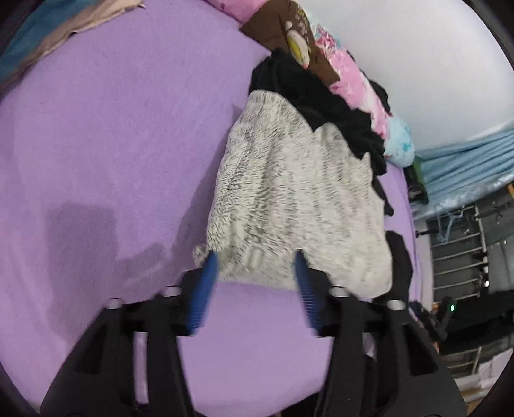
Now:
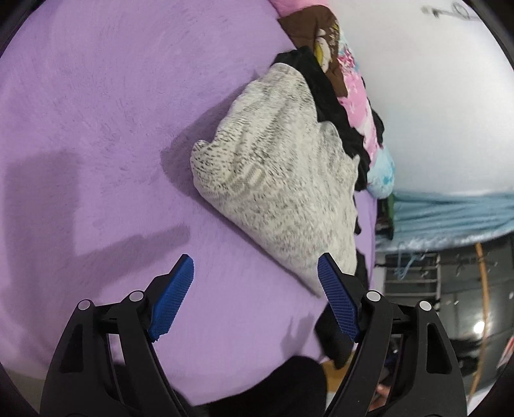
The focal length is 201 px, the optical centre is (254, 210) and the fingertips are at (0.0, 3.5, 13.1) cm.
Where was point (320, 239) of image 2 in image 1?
[340, 271]
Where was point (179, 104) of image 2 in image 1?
[170, 193]
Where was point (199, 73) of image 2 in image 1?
[176, 148]
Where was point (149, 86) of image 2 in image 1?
[134, 189]
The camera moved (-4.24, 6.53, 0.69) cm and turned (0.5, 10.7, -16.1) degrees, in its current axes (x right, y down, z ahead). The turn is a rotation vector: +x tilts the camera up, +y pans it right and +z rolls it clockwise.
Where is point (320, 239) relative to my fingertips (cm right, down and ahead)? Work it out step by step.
Match in image 1: (340, 271)
Lens distortion: too large to triangulate
Estimated depth ≈ 26.0 cm
Right of the camera ≈ 9.0 cm
Down from the camera ≈ 4.0 cm
From the fingertips = (right, down, depth) - fingertips = (9.0, 4.0, 26.0) - (0.0, 3.5, 13.1) = (9.0, 0.5, 12.9) cm
Between the fingers? no
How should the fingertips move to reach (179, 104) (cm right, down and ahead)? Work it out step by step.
Match in image 1: (170, 193)
Lens distortion: too large to triangulate
Estimated depth ≈ 18.0 cm
Right of the camera ≈ -7.9 cm
Down from the camera ≈ -11.2 cm
From the fingertips = (right, down, depth) - fingertips = (-7.9, -11.2, 18.0) - (0.0, 3.5, 13.1) = (-7.9, -14.7, 4.9) cm
Between the fingers? no
